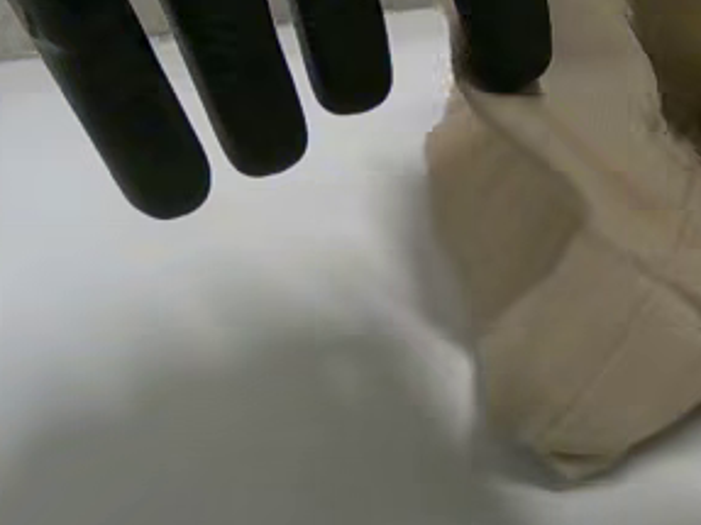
Point (98,465): less than 100 millimetres from camera? Reply YES or NO.

NO.

How far does the camera sit from point (453,313)? No need to be exact.

361 millimetres.

Give me the range from the camera to point (81,362). No need to be exact.

351 millimetres.

Not the pixel distance, the real one: how far is point (6,318) from point (111,479)? No need to be exact.

102 millimetres.

For point (6,318) and point (111,479), how much farther from the camera is the first? No need to be exact.

73 millimetres.

Distance of point (399,201) from camera < 200 millimetres? Reply YES or NO.

NO.

Where along the depth axis is point (404,213), counting from the camera? No need to be exact.

424 millimetres.

